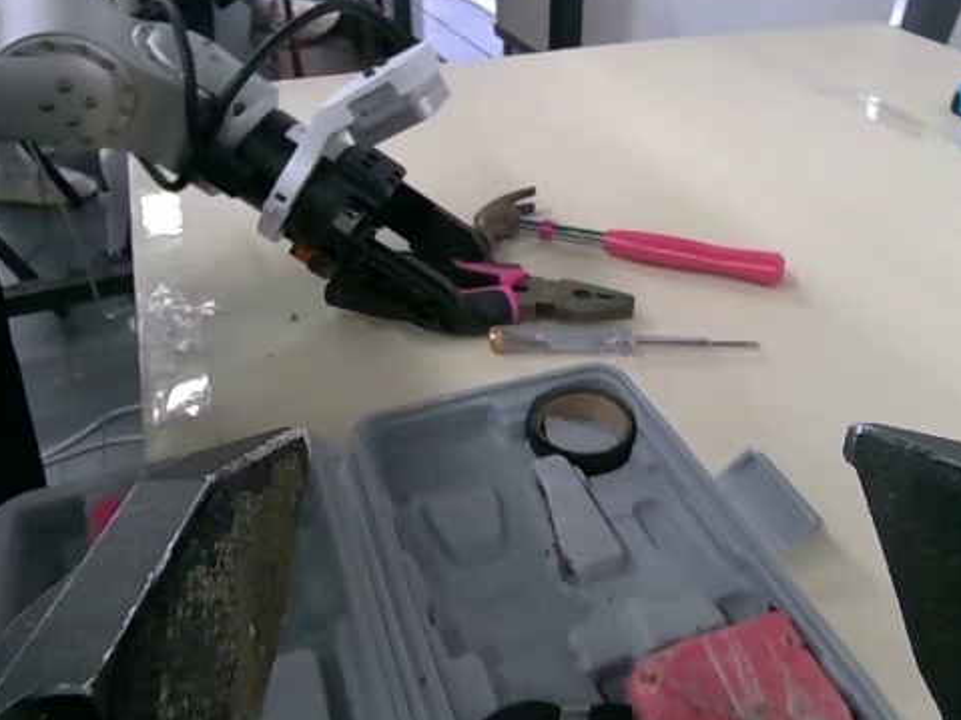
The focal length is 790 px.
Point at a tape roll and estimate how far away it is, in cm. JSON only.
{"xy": [590, 406], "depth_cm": 33.5}
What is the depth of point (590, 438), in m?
0.33
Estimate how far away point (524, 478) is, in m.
0.31
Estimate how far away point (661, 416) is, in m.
0.33
